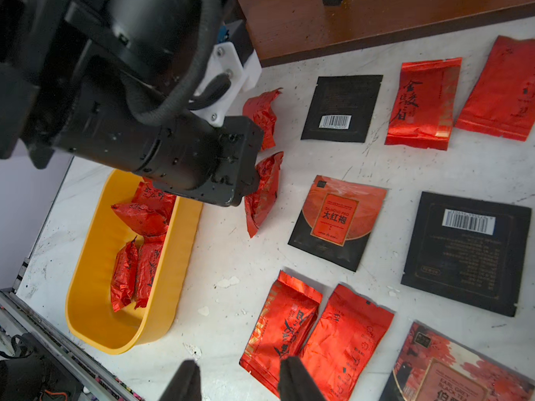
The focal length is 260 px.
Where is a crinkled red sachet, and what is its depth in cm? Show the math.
Pixel: (259, 201)
Edges: (248, 232), (276, 153)
Size in the image = √((276 − 248)² + (232 − 153)²) = 84 px
Actual size ≈ 9.7 cm
Distance = focal length × actual size / size in the image = 260 × 9.7 / 84 = 30.0 cm
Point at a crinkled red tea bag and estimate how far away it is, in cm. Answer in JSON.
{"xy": [419, 126], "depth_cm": 26.4}
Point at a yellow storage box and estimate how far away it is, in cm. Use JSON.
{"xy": [111, 331], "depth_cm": 36.9}
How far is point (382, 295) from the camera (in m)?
0.255
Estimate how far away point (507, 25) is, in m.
0.270
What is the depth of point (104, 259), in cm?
42.8
